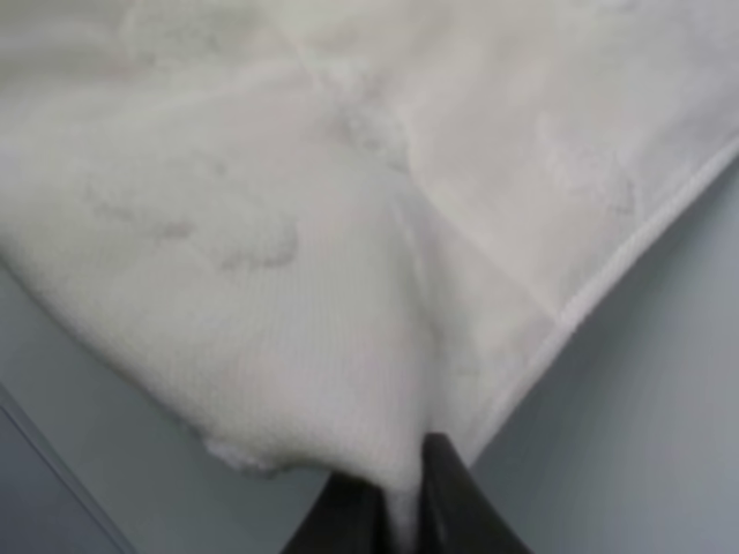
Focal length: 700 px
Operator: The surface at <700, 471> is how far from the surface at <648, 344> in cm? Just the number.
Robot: 4.9
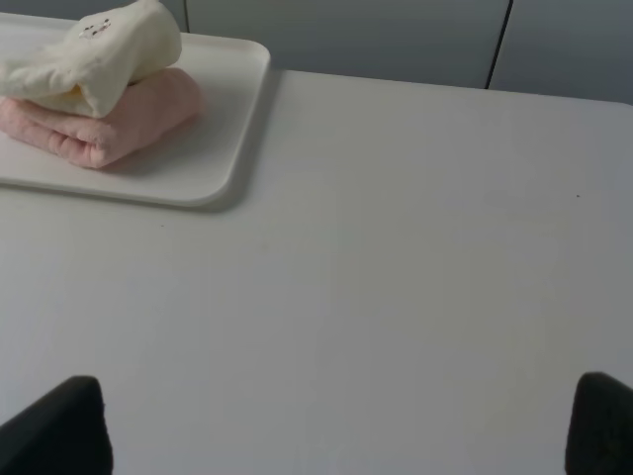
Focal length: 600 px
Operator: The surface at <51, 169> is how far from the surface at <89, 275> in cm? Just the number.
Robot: 13.1
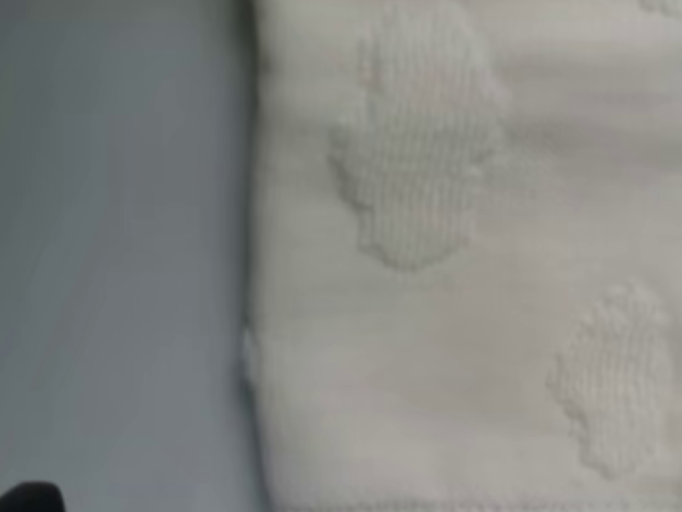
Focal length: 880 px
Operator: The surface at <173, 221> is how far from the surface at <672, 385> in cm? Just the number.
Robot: 10.7
